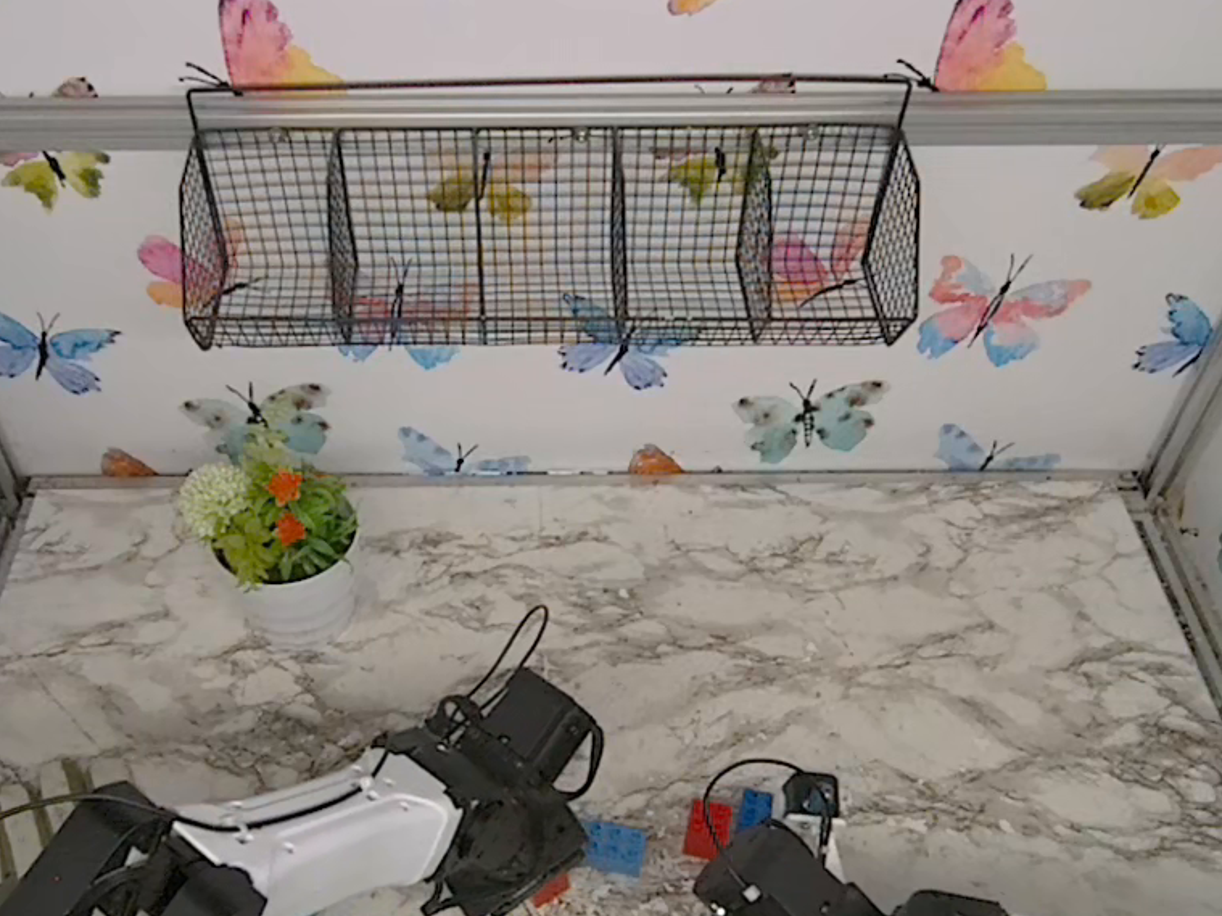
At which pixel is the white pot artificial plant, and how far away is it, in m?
(290, 538), 0.992 m
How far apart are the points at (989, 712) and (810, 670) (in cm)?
15.6
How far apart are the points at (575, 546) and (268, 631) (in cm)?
30.7
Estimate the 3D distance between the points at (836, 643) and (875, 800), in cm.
16.1
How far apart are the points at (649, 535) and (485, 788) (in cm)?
55.5
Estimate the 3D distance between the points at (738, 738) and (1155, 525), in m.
0.543
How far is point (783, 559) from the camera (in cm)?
116.9
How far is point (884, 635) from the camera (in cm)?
111.2
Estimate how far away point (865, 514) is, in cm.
121.6
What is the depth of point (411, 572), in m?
1.163
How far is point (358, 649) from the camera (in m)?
1.102
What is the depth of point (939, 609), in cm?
113.3
